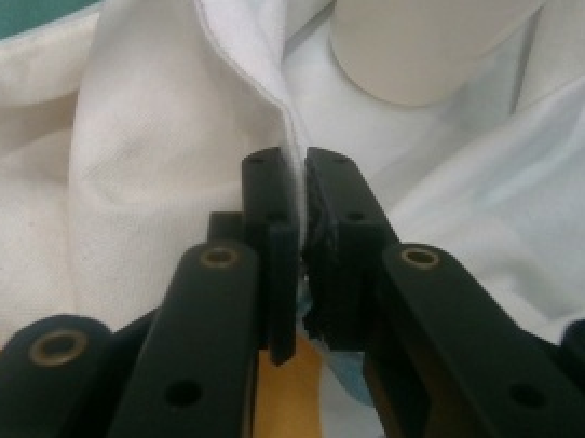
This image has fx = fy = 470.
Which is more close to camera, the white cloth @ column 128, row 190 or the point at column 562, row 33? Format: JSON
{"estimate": "white cloth @ column 128, row 190"}
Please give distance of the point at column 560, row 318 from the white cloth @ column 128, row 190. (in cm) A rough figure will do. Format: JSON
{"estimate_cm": 17}
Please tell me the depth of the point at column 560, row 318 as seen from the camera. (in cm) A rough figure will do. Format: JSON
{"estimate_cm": 19}
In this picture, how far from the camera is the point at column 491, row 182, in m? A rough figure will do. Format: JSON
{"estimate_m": 0.20}
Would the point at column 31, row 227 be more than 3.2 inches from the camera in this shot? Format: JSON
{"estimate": true}
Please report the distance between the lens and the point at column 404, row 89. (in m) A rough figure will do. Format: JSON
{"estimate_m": 0.20}
